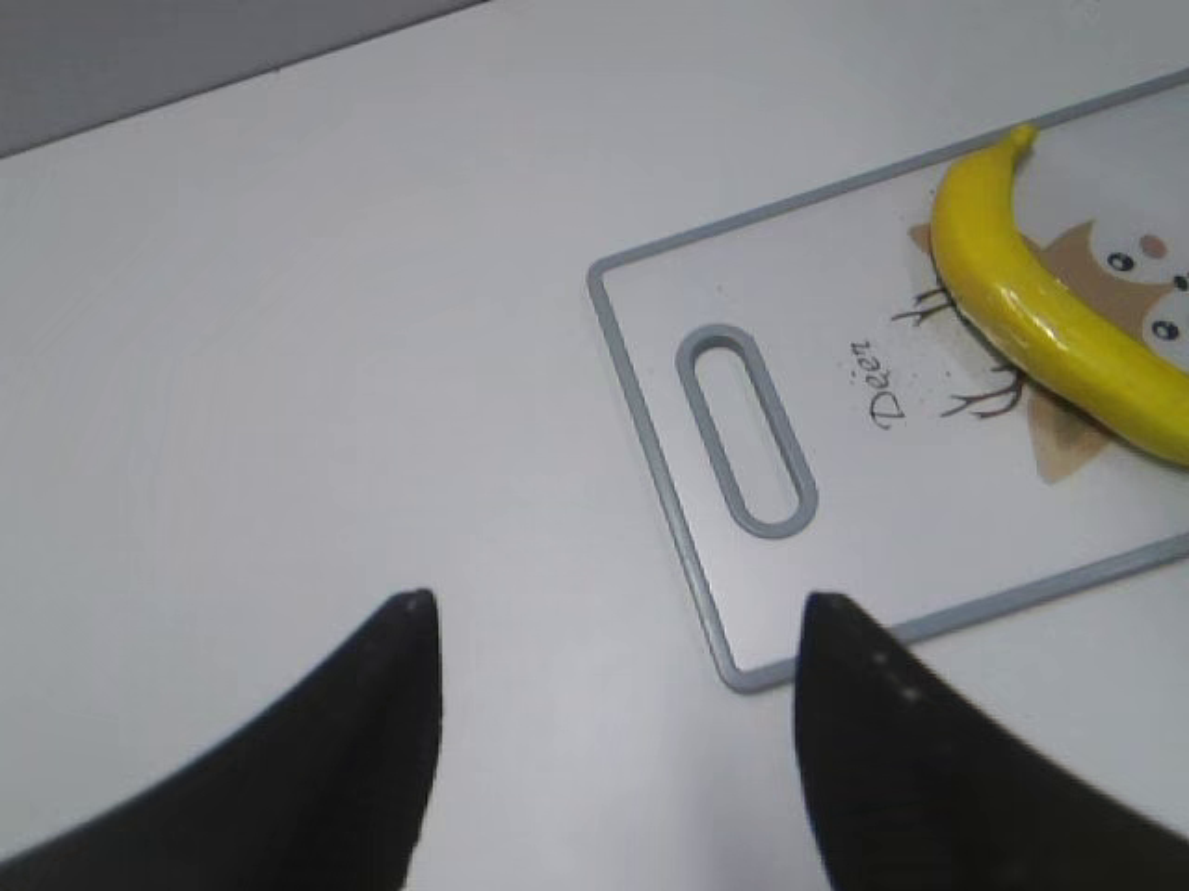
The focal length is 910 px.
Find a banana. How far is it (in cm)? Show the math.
Position in the image: (1037, 323)
Edges: (961, 158), (1138, 446)
Span in pixels = √((1138 − 961)² + (446 − 158)²) = 338 px
Real span ≈ 15.1 cm
Distance = focal length × real span / span in pixels = 910 × 15.1 / 338 = 40.7 cm
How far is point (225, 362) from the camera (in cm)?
47.4
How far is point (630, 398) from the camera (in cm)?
43.3
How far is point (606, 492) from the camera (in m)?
0.421
